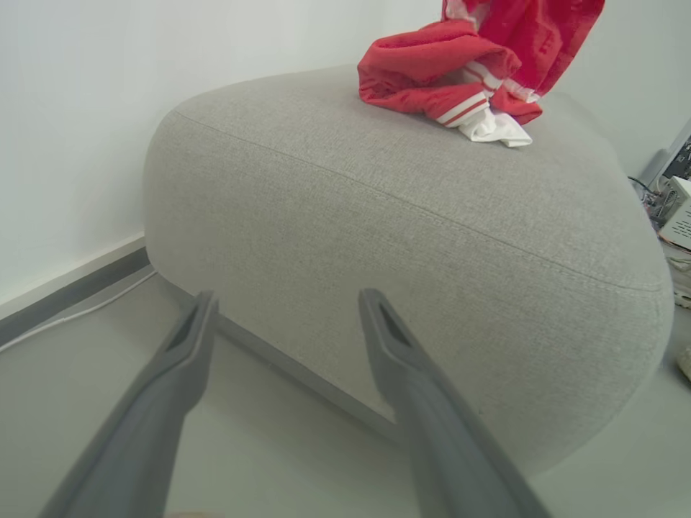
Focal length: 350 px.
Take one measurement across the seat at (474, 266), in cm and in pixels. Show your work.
Real span ≈ 52.9 cm
Endpoints: (144, 165), (671, 327)
Apparent span = √((671 − 144)² + (327 − 165)²) = 551 px
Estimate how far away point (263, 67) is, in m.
0.707
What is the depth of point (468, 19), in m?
0.336
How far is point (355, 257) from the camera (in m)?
0.310
